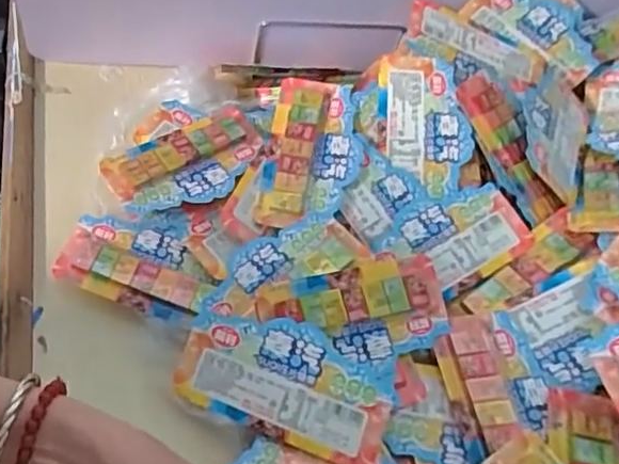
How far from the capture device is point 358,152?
0.576m

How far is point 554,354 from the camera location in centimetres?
53.3

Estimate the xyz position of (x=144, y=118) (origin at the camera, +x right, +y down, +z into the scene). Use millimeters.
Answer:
(-158, -108, 594)

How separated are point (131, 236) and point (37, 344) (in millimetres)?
114

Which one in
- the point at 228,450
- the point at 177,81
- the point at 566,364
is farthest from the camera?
the point at 177,81

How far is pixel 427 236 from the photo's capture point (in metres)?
0.568

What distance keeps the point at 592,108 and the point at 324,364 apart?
41.4 cm

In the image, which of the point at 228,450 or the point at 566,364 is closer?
the point at 228,450

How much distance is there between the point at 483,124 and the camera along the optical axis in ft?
1.907

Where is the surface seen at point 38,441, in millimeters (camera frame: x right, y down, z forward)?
(-154, 118, 358)

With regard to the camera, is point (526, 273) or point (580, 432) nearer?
point (580, 432)

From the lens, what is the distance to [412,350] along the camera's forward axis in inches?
20.75

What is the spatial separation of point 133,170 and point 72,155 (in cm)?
7.9

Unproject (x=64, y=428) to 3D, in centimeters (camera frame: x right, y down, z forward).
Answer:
(-13.9, 11.0, 35.8)

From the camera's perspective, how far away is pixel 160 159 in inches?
21.09

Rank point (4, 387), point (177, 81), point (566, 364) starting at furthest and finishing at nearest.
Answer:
point (177, 81) > point (566, 364) > point (4, 387)

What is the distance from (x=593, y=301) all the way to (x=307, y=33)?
1.141 ft

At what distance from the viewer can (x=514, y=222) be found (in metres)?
0.588

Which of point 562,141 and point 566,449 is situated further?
point 562,141

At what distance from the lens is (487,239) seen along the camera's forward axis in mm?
578

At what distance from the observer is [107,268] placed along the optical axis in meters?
0.509

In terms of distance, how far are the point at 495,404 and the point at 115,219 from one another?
1.050ft

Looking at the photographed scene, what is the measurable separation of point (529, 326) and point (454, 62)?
237 millimetres
